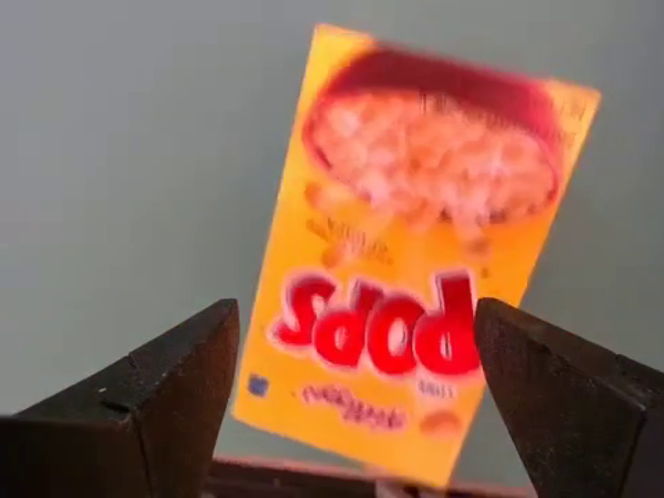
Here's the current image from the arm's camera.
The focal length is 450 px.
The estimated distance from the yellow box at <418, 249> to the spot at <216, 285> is 5 inches.
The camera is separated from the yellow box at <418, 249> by 5 inches.
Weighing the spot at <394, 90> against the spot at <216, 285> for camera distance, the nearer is the spot at <394, 90>.
